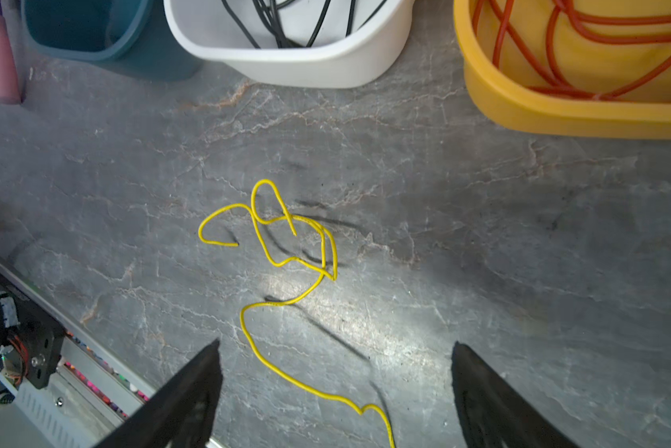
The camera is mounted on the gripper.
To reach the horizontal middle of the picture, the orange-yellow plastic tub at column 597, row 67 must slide left.
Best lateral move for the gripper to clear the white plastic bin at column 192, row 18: right.
